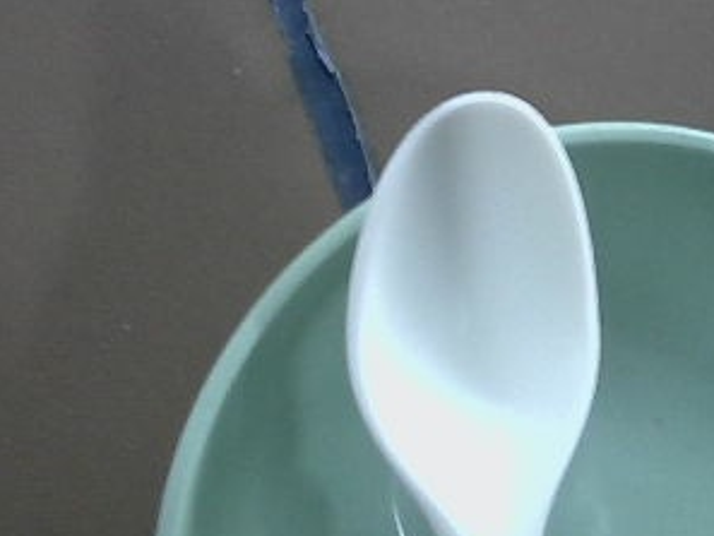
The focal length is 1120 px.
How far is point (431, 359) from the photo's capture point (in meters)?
0.154

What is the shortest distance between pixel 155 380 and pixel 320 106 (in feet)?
0.200

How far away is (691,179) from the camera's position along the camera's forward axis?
177 millimetres

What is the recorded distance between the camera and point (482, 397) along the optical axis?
0.153m

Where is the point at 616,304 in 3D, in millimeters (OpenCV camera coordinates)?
(49, 7, 212)

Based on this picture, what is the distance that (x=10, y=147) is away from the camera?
0.212 meters

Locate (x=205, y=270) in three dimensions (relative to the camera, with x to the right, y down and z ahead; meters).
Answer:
(-0.029, 0.000, 0.217)

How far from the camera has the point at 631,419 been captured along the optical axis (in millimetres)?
218

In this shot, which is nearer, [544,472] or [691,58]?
[544,472]

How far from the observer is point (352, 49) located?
8.48 inches

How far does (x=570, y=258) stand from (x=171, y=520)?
0.067 meters

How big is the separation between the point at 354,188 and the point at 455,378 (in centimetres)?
7.2

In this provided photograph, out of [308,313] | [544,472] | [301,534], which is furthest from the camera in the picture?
[301,534]

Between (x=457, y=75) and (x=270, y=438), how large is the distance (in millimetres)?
79

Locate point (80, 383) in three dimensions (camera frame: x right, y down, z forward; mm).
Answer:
(-52, 21, 216)

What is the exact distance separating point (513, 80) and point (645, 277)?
0.047m

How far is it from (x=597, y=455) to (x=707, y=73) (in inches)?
3.14

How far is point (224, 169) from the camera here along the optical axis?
21.5 centimetres

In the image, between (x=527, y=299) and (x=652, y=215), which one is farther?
(x=652, y=215)

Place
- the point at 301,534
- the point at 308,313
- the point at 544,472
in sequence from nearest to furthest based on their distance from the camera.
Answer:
the point at 544,472 → the point at 308,313 → the point at 301,534

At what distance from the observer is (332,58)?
215 millimetres

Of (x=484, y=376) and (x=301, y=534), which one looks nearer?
(x=484, y=376)

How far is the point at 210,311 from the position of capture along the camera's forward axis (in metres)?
0.218
